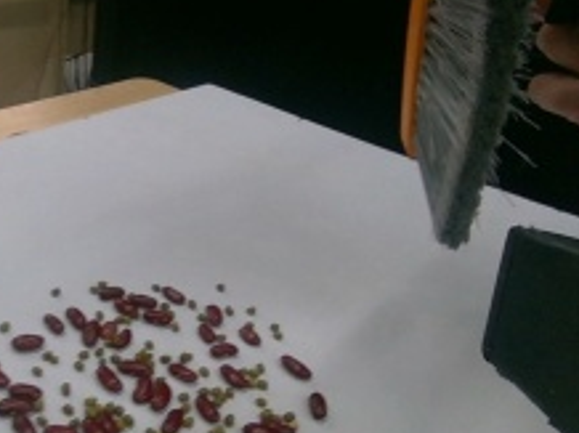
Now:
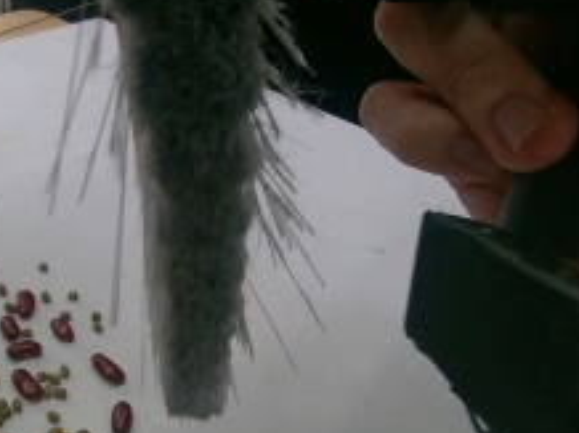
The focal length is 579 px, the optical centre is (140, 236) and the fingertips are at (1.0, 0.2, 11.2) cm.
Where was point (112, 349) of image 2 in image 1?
[295, 352]
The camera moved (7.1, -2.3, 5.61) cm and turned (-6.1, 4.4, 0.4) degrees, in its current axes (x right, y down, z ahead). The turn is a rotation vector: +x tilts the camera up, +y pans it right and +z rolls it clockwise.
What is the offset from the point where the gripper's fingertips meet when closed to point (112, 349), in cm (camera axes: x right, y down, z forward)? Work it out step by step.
Match in image 1: (295, 352)
Lens distortion: small
Without the rotation = (295, 352) rotated by (6.1, -4.4, -0.4) degrees = (247, 287)
Shift in x = 247 - 112 = 135 px
Pixels from centre = 247 - 140 = 107 px
Depth = (focal length · move right - pixels from centre · move ahead) / shift = (579 · 7.1 - 107 · 5.61) / 135 = (4110.9 - 600.27) / 135 = 3510.63 / 135 = 26.0 cm
Right of the camera = (x - centre x) · depth / focal length = (112 - 140) · 26.0 / 579 = -1.3 cm
Down from the camera = (y - centre y) · depth / focal length = (349 - 236) · 26.0 / 579 = 5.1 cm
From the fingertips = (right, down, depth) - fingertips = (-1.3, 5.1, 26.0) - (1.0, 0.2, 11.2) = (-2.3, 4.9, 14.8) cm
Between the fingers? no
